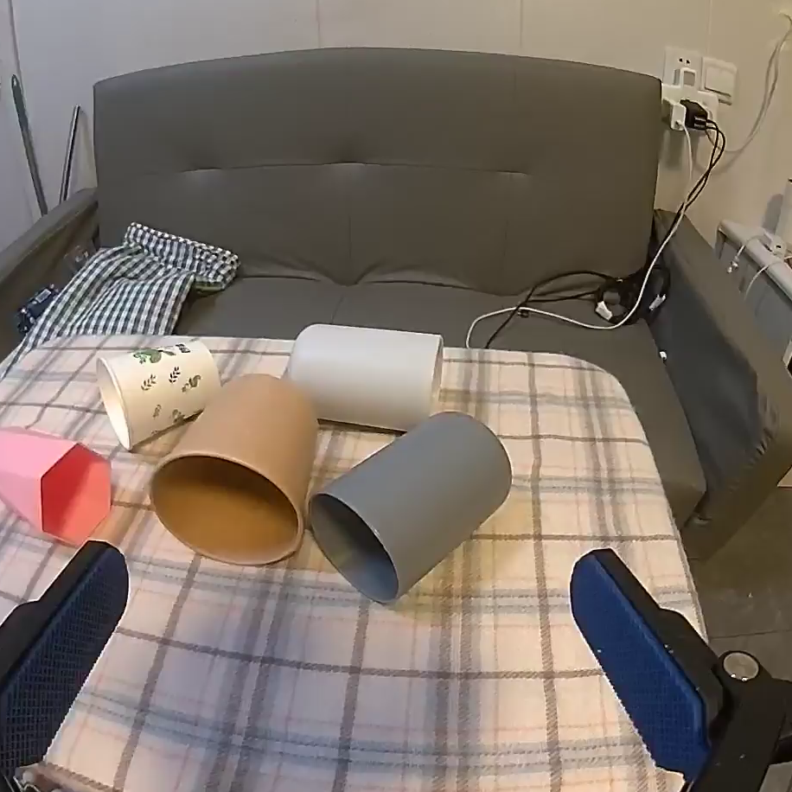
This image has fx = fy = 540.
**Question:** Measure longest side of the grey cup seen at (387, 521). [millimeters] Number only.
**Answer:** 117

**Question:** Depth-wise, which is further back, the grey cup seen at (387, 521) or the brown cup seen at (229, 494)?
**Answer:** brown cup

**Question:** Across, is the grey cup seen at (387, 521) bigger than 50 mm?
**Answer:** Yes.

**Question:** How far does the checked cloth seen at (450, 732) lie from the point of view of this shot in millimeters? Number only.
**Answer:** 216

